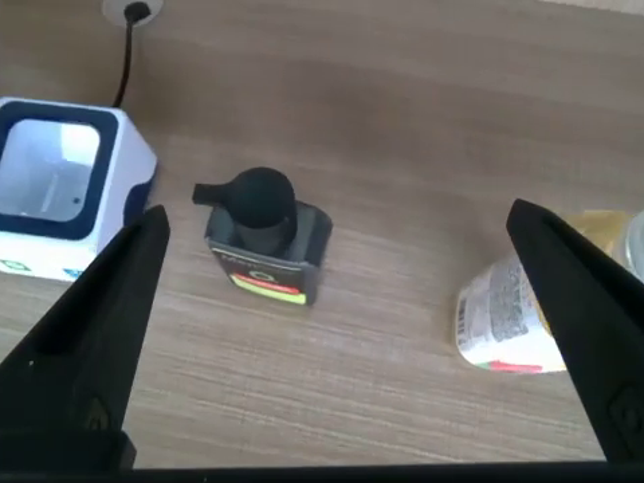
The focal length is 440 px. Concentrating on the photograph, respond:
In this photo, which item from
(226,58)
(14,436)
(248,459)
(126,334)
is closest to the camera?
(14,436)

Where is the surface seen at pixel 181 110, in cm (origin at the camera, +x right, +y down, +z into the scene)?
(-11.6, -10.8, 35.3)

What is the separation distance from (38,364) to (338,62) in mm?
355

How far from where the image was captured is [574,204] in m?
0.333

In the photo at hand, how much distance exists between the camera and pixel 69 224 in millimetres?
257

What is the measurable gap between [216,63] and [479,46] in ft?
0.751

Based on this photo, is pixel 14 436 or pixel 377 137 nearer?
pixel 14 436

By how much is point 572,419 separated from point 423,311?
114 mm

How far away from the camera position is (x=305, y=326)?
0.297 meters

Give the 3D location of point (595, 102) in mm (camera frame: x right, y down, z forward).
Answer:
(225, -115, 365)

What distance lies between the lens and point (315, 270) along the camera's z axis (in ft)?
0.736

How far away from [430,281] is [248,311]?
0.129 meters

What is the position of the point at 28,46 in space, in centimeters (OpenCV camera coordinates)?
(-26.5, -17.7, 37.5)

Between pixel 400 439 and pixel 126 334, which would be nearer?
pixel 126 334

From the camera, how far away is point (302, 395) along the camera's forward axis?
0.282 metres

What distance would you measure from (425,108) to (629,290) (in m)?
0.299

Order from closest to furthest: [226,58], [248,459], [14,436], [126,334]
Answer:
1. [14,436]
2. [126,334]
3. [248,459]
4. [226,58]

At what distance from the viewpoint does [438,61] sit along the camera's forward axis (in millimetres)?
375

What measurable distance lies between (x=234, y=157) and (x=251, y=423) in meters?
0.195

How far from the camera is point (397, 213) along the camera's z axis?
1.070ft

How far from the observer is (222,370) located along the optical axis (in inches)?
11.23

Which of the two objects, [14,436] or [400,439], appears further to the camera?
[400,439]

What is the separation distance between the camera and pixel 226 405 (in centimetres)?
27.8
